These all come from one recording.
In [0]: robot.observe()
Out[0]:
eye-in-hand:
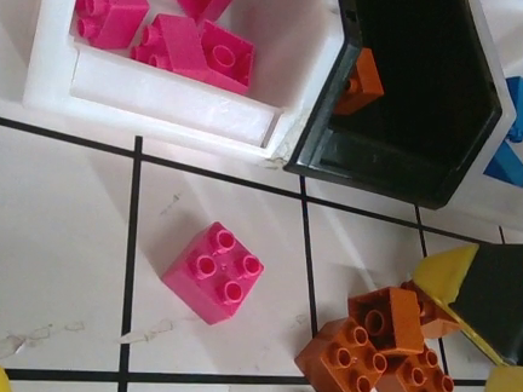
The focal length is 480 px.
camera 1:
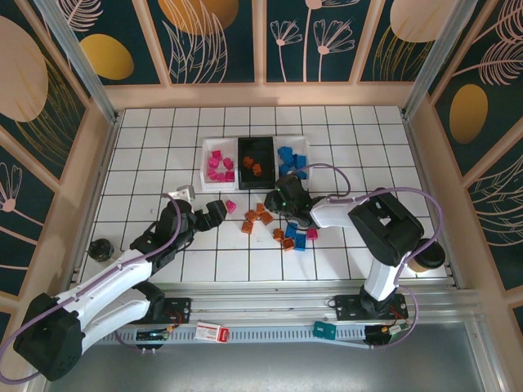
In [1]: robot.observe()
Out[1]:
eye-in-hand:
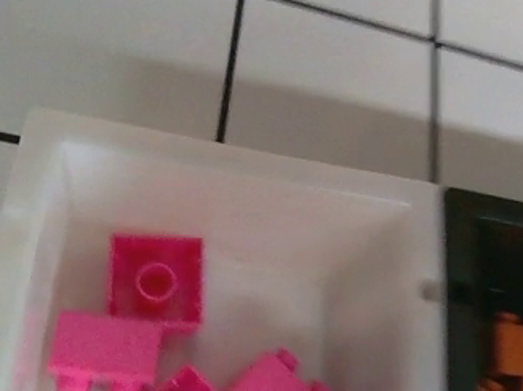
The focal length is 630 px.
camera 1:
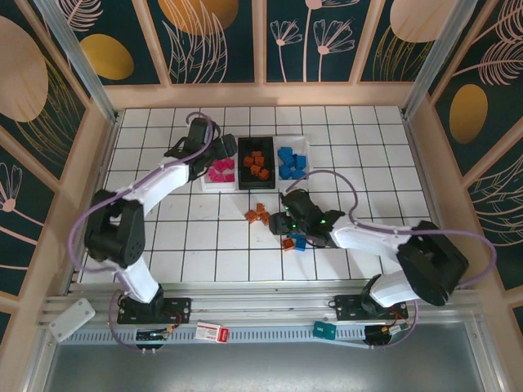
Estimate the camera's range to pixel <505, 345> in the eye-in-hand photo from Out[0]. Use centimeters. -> 21.8 centimetres
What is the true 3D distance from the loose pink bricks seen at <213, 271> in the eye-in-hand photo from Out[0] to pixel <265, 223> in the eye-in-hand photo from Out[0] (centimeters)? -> 6.4 centimetres
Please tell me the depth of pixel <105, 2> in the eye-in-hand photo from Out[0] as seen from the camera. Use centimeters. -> 21.1 centimetres
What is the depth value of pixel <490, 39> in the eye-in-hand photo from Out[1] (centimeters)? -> 33.1 centimetres
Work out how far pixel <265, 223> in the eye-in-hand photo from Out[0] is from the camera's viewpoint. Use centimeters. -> 25.4 centimetres
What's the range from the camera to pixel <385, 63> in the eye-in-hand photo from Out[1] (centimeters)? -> 30.8 centimetres
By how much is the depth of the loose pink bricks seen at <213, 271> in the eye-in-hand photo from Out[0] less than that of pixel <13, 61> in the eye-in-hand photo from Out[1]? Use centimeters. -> 6.6 centimetres
